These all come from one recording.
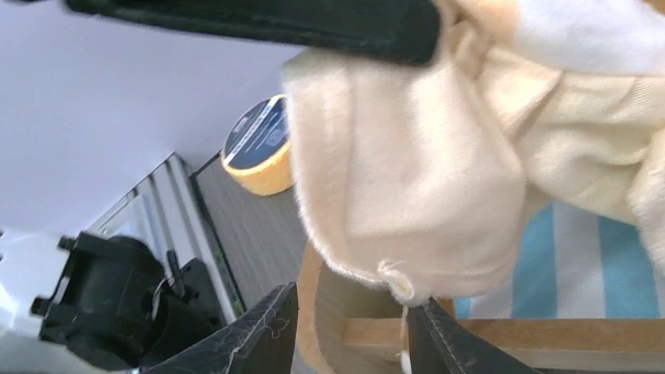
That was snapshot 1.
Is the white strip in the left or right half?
Right
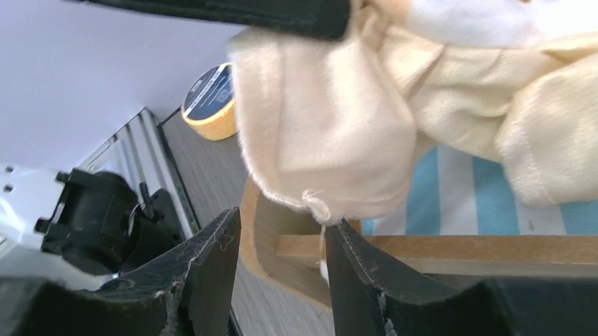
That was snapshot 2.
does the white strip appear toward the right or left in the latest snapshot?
Right
